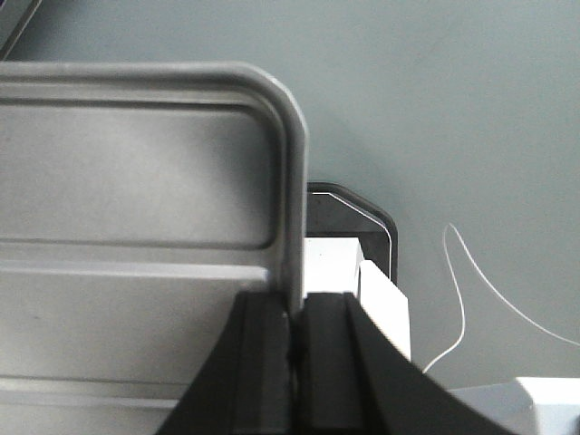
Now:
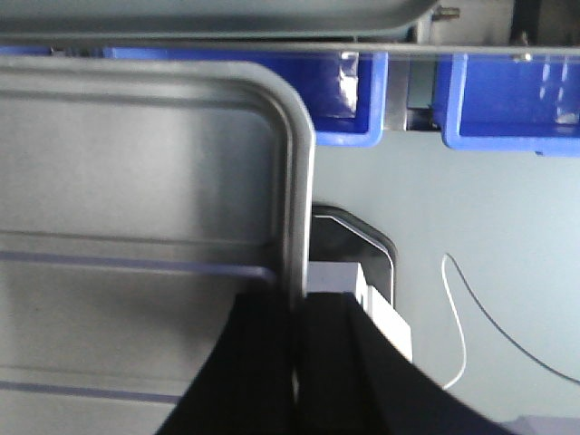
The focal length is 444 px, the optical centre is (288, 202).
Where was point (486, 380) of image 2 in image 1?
[489, 347]
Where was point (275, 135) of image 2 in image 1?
moved
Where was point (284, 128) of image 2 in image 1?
moved
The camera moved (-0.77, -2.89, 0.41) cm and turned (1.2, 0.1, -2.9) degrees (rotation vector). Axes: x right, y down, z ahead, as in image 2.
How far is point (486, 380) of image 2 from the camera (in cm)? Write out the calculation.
Match in image 1: (489, 347)
Lens distortion: small
With the camera's turn undone = (489, 347) rotated by (-1.2, -0.1, 2.9) degrees = (482, 367)
Shift in y = 367 - 380 = -13 px
Pixels from centre = 367 - 202 = 165 px
Depth = (focal length · move down - pixels from centre · move ahead) / shift = (444 · (-2.89) - 165 · 0.41) / (-13) = (-1283.16 - 67.65) / (-13) = -1350.81 / (-13) = 103.9 cm
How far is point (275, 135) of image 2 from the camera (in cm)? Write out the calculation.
Match in image 1: it moved, so can't triangulate
Depth by eye ≈ 11.3 cm
